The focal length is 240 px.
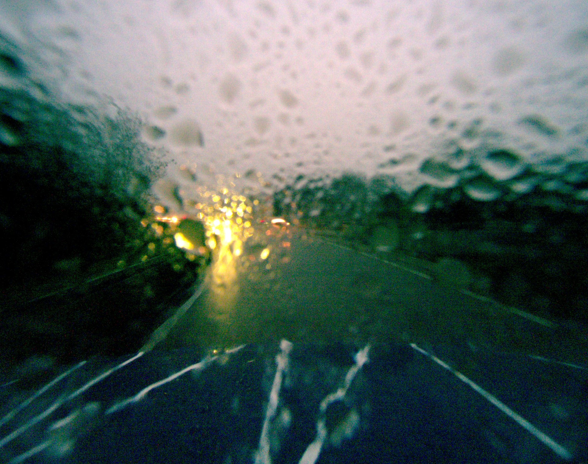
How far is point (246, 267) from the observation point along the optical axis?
27.5 ft

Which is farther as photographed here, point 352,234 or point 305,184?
point 305,184

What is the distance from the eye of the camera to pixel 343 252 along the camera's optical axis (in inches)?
363

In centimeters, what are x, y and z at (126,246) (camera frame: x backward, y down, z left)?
(-1929, 112, 1342)

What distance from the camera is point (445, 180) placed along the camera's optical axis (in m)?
37.0

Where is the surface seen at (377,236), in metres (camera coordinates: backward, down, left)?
(-11.10, 0.20, -3.75)

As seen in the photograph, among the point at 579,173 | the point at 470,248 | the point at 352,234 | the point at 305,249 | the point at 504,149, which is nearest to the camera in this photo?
the point at 470,248

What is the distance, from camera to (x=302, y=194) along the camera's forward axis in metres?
75.1

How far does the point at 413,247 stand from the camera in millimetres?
8820

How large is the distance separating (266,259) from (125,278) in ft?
16.3

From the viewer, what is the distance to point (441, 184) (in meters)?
38.1

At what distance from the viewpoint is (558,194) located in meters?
31.9

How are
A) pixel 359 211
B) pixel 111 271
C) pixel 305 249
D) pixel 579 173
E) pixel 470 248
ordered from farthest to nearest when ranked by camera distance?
pixel 359 211 > pixel 579 173 > pixel 305 249 > pixel 470 248 > pixel 111 271

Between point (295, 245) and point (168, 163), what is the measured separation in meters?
19.5

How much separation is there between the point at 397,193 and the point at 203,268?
64969 mm

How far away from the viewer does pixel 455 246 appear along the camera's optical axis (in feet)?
24.9

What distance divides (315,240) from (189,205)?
6.76 meters

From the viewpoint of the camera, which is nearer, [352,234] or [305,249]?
[305,249]

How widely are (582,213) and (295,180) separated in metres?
59.3

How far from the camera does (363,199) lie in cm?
6282

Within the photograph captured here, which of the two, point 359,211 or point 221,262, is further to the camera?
point 359,211

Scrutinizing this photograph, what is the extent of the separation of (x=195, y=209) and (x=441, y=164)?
4715 centimetres

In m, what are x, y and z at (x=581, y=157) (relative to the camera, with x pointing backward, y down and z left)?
(-26.72, -8.08, -30.95)
